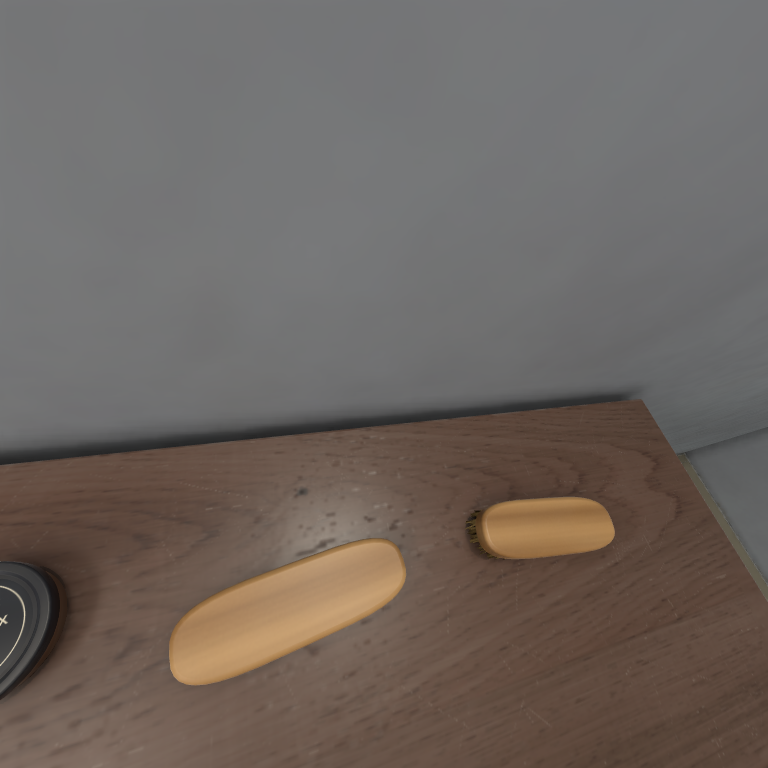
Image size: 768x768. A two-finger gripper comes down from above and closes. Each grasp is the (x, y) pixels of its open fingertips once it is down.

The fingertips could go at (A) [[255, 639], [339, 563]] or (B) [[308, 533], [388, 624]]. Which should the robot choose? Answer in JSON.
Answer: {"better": "B", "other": "too_narrow"}

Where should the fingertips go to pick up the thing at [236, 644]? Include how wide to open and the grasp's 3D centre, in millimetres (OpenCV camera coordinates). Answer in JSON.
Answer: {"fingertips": [[290, 546], [311, 656]], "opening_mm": 70, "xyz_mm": [-60, 155, 233]}

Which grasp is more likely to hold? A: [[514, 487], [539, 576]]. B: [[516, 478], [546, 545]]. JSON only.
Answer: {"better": "A", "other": "finger_hits_object"}

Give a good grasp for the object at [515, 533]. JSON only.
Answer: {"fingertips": [[521, 491], [544, 571]]}

